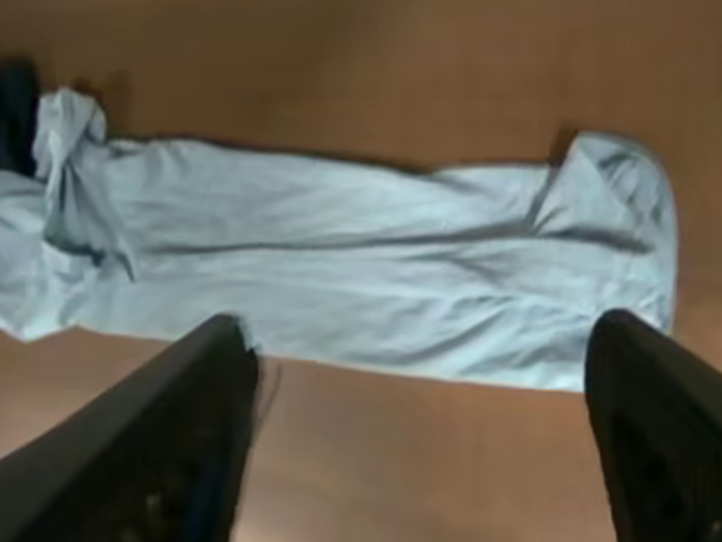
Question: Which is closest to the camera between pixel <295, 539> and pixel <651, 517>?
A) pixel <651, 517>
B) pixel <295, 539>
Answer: A

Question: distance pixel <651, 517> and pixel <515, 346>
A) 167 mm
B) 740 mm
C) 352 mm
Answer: C

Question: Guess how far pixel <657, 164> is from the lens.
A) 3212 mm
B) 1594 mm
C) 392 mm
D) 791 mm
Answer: C

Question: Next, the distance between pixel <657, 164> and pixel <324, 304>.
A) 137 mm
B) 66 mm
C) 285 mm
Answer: C

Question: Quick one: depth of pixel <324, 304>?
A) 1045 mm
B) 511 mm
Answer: B

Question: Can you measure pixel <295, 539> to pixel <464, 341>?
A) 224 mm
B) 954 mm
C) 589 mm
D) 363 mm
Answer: A

